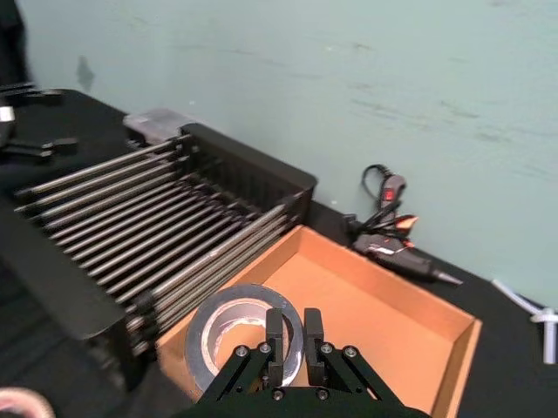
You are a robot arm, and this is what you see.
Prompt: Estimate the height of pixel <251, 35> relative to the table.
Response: 202 millimetres.

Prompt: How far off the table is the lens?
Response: 281 millimetres.

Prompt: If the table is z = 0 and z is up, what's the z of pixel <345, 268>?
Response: 17 millimetres.

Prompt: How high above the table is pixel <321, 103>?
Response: 143 millimetres.

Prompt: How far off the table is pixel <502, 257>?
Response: 40 millimetres.

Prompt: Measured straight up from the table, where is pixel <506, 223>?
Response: 83 millimetres.

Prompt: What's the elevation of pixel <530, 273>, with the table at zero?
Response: 36 millimetres.

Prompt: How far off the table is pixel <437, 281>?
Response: 0 millimetres.

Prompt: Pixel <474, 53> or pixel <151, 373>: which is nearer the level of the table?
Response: Pixel <151, 373>.

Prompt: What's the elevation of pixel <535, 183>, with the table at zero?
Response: 134 millimetres.

